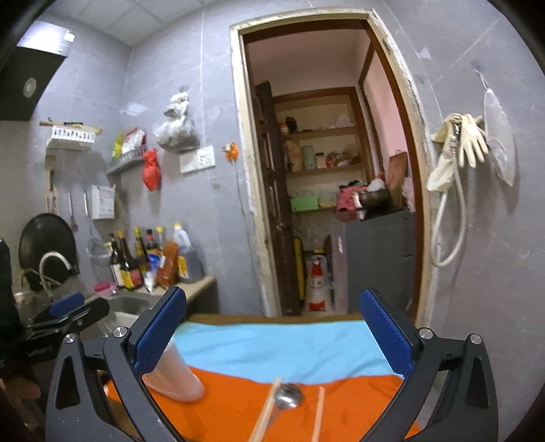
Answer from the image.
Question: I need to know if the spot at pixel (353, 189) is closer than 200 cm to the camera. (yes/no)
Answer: yes

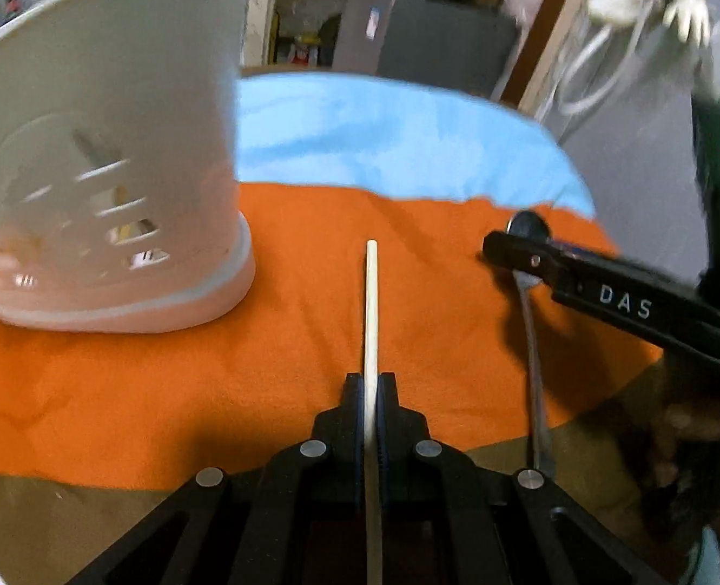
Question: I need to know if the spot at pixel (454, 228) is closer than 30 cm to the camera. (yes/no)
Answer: yes

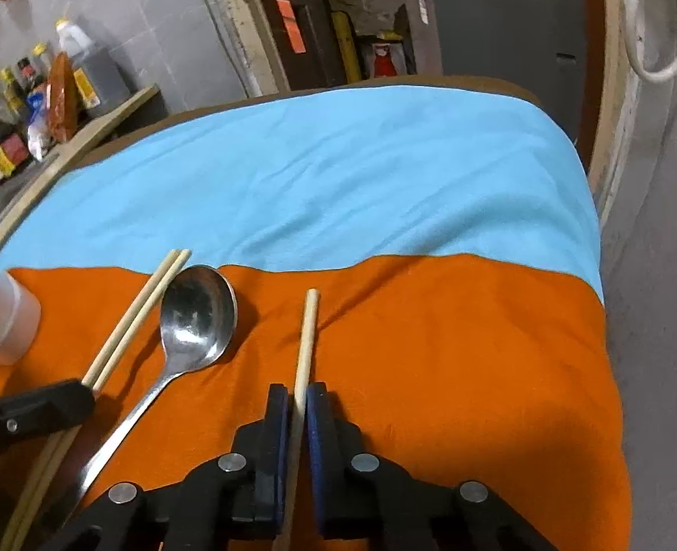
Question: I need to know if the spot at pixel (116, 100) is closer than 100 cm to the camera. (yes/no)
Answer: yes

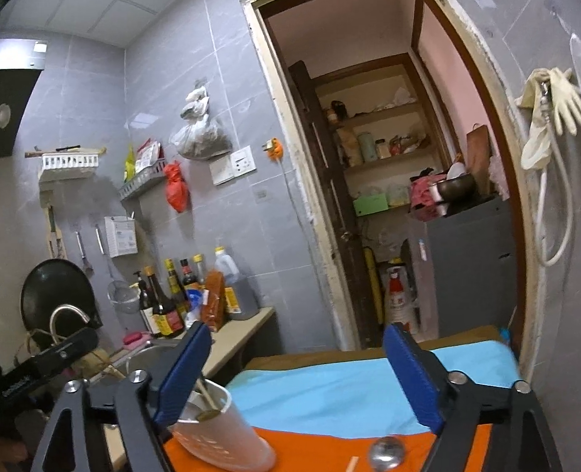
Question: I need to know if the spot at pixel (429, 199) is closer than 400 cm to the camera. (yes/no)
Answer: yes

